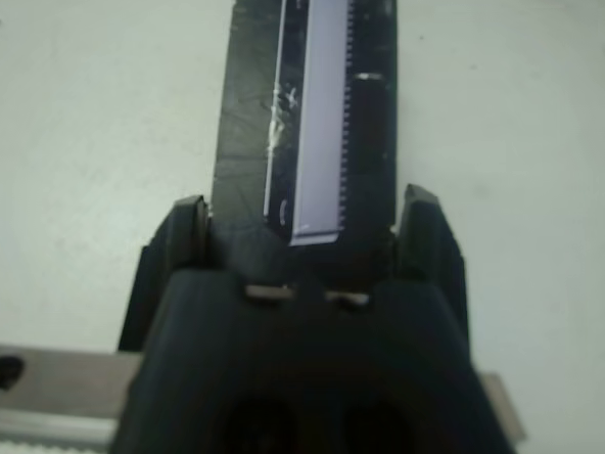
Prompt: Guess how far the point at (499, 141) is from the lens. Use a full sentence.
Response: Seen from the camera, the point at (499, 141) lies at a depth of 14.3 cm.

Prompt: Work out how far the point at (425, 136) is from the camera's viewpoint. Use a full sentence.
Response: Seen from the camera, the point at (425, 136) lies at a depth of 13.9 cm.

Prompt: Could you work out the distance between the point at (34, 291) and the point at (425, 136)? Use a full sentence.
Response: A string stretched from the point at (34, 291) to the point at (425, 136) would measure 16.5 cm.

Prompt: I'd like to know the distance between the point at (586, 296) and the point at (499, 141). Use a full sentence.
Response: Measured in 3D, the distance from the point at (586, 296) to the point at (499, 141) is 7.2 cm.

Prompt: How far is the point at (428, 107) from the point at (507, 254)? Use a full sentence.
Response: The segment joining the point at (428, 107) and the point at (507, 254) has a length of 7.4 cm.

